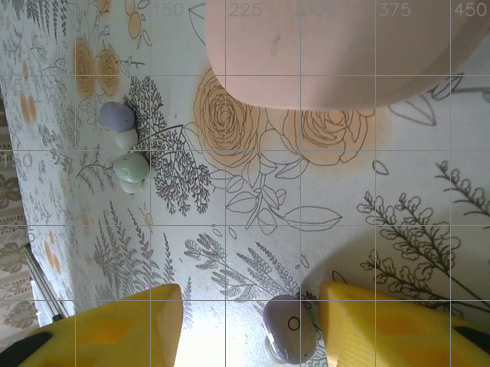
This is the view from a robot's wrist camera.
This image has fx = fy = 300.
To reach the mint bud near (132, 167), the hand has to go left.
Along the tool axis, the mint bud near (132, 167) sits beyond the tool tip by 0.074 metres.
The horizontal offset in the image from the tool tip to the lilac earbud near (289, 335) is 0.012 metres right.
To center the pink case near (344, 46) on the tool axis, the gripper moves 0.016 metres right and 0.071 metres up.
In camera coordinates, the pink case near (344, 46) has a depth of 0.051 metres.
